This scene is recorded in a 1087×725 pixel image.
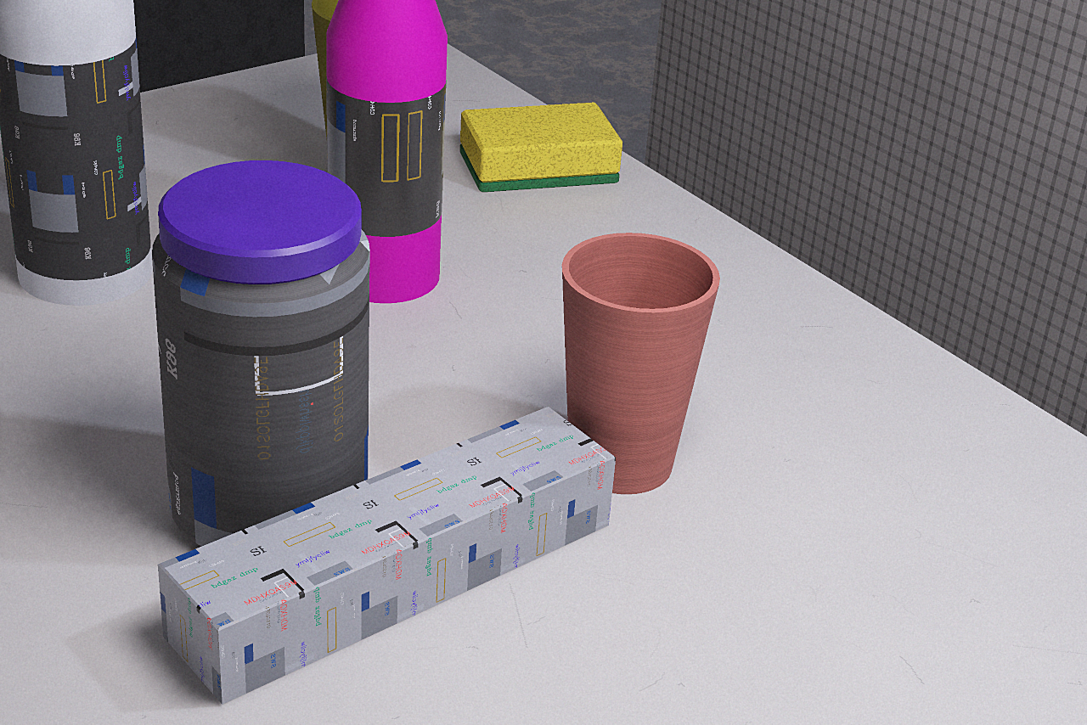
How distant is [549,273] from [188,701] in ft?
1.20

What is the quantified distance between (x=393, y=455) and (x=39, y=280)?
225 millimetres

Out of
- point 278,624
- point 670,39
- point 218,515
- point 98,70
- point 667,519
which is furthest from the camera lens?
point 670,39

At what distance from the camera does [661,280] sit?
784 mm

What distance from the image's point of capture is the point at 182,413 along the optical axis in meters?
0.70

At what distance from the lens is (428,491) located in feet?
2.35

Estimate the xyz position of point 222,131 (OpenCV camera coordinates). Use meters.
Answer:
(-0.198, -0.143, 1.072)

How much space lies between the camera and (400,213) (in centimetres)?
88.5

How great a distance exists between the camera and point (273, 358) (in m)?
0.67

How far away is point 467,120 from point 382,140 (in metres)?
0.19

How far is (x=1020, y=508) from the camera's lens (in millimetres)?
796

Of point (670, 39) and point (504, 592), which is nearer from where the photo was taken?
point (504, 592)

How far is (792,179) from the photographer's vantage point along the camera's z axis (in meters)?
1.31

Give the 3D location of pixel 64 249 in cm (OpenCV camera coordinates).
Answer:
(-24.1, -5.7, 87.4)

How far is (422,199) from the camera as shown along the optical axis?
2.914 feet

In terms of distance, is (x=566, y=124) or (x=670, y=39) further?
(x=670, y=39)

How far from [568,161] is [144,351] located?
0.962 ft
